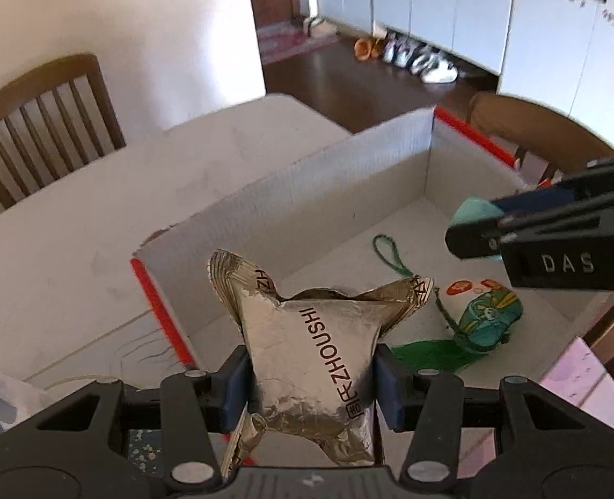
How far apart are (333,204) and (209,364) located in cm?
16.7

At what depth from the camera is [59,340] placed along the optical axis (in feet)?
1.095

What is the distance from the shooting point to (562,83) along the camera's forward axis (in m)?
1.450

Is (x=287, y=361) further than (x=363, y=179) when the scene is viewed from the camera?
No

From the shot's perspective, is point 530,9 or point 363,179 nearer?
point 363,179

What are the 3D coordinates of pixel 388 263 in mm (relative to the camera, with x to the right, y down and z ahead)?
(73, 12, 357)

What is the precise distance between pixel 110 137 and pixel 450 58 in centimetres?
187.3

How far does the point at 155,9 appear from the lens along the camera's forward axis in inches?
37.97

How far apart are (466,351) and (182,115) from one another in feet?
4.013

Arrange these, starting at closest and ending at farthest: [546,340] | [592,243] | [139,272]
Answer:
[592,243] → [139,272] → [546,340]

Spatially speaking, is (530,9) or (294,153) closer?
(294,153)

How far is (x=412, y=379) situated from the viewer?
0.107 metres

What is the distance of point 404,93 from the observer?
2.045 metres

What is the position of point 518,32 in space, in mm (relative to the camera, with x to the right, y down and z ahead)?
(987, -1026, 1501)

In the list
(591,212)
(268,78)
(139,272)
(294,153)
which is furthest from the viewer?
(268,78)

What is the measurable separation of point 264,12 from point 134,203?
9.314 feet

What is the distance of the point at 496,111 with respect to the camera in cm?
51.8

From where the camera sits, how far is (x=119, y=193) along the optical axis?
1.525 ft

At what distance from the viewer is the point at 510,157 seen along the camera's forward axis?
0.278 metres

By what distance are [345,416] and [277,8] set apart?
3226mm

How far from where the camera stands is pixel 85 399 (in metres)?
0.081

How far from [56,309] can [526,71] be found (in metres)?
2.029

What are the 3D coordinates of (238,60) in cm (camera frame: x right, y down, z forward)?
(-23.3, -63.6, 124.0)
